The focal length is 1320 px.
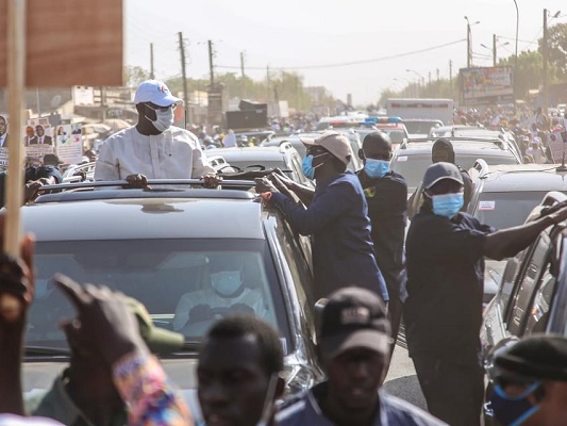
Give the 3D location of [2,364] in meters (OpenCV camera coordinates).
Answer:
(-0.65, 0.35, 3.04)

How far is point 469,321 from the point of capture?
6766 mm

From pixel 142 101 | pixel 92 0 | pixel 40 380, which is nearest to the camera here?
pixel 92 0

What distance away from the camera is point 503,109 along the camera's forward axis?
78.6m

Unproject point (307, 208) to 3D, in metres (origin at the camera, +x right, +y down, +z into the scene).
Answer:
(0.14, -0.03, 7.43)

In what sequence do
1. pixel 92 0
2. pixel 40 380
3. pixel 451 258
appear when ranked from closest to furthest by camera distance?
pixel 92 0 < pixel 40 380 < pixel 451 258

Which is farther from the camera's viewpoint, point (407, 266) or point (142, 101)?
point (142, 101)

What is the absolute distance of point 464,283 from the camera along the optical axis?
266 inches

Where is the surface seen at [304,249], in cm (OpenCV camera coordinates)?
(12, 21, 747)

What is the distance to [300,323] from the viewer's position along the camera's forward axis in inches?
218

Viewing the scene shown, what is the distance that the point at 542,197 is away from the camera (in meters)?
9.77

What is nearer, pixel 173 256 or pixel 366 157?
pixel 173 256

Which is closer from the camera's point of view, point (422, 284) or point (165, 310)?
point (165, 310)

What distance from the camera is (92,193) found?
6.63m

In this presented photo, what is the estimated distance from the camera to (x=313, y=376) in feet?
17.4

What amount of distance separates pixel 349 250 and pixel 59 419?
3878 millimetres

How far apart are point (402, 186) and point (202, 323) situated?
11.5 feet

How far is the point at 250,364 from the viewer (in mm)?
3329

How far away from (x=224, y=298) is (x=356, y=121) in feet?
107

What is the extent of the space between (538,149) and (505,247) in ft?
74.3

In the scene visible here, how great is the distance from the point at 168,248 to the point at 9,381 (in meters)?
2.73

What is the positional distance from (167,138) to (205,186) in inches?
55.0

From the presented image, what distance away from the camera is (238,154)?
1485 centimetres
